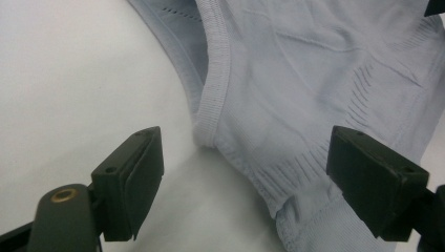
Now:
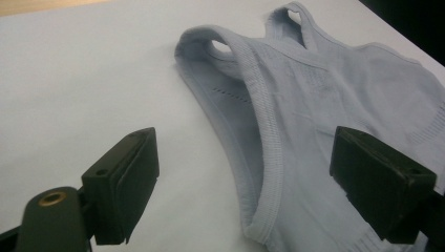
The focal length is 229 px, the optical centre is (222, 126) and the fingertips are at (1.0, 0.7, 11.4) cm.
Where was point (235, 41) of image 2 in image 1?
out of view
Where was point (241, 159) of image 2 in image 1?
[195, 75]
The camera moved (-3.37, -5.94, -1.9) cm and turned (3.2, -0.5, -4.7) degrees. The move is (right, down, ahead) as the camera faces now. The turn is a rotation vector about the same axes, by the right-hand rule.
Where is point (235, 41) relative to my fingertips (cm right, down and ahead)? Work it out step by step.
Match in image 1: out of view, so can't triangulate
Depth ≈ 16.6 cm
Right of the camera = (x − centre x) × depth / focal length = (235 − 222) × 16.6 / 229 = 0.9 cm
Down from the camera = (y − centre y) × depth / focal length = (41 − 126) × 16.6 / 229 = -6.2 cm
From the fingertips = (right, down, depth) − fingertips = (0.9, -6.2, 16.6) − (1.0, 0.7, 11.4) = (-0.1, -6.9, 5.2) cm
Is that point where the fingertips would close? no
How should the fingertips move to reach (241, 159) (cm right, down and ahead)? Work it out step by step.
Match in image 1: (195, 75)
Lens distortion: small
With the camera's turn undone = (195, 75) rotated by (-3.2, 0.5, 4.7) degrees = (201, 86)
Disparity in y = 86 − 159 = -73 px
Pixels from centre = 86 − 126 = -40 px
Depth = (focal length × move down − pixels from centre × move ahead) / disparity = (229 × (-5.94) − (-40) × (-1.9)) / (-73) = (-1360.26 − 76) / (-73) = -1436.26 / (-73) = 19.7 cm
Right of the camera = (x − centre x) × depth / focal length = (241 − 222) × 19.7 / 229 = 1.6 cm
Down from the camera = (y − centre y) × depth / focal length = (159 − 126) × 19.7 / 229 = 2.8 cm
From the fingertips = (right, down, depth) − fingertips = (1.6, 2.8, 19.7) − (1.0, 0.7, 11.4) = (0.6, 2.1, 8.3) cm
Is that point where the fingertips would close? no
